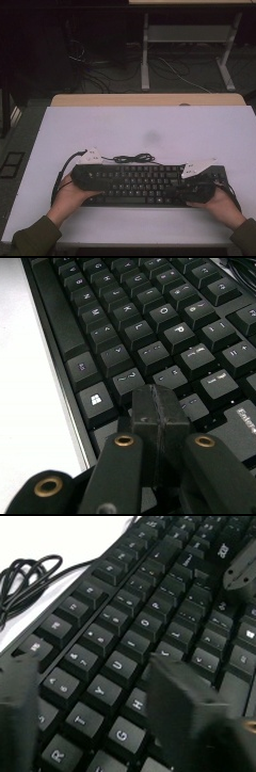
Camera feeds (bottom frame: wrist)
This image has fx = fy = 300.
extra camera distance the point at (233, 697) compared to the letter keys seen at (100, 692) - 1 inch
farther item, the point at (132, 621) vs the point at (254, 740) - the point at (132, 621)
the point at (200, 625) range from camera - 8 inches
measured depth of the point at (38, 541) - 10 inches
the point at (196, 633) camera distance - 8 inches
the point at (206, 664) camera distance - 7 inches
